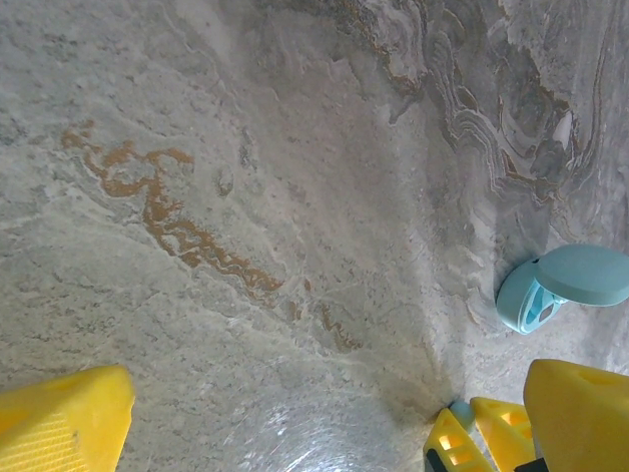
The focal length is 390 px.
> What distance separates the spot at pixel (136, 33) from the camera?
(A) 16 cm
(B) 2 cm
(C) 8 cm
(D) 4 cm
(C)
> hey which is further back, the spot at pixel (406, 412) or the spot at pixel (75, 62)
(A) the spot at pixel (75, 62)
(B) the spot at pixel (406, 412)
(B)
> Estimate depth: the spot at pixel (305, 259).
(A) 13 cm
(B) 3 cm
(C) 6 cm
(A)
> Which of the spot at pixel (239, 337) or the spot at pixel (96, 200) is the shorter distance from the camera?
(A) the spot at pixel (239, 337)
(B) the spot at pixel (96, 200)
(B)
> how far away is the spot at pixel (136, 161) from the camera in this shot
(A) 25 cm
(B) 5 cm
(C) 9 cm
(D) 15 cm
(C)
> Give an estimate of the distance between the spot at pixel (305, 259) and the spot at pixel (136, 33).
(A) 8 cm
(B) 5 cm
(C) 17 cm
(D) 12 cm
(A)
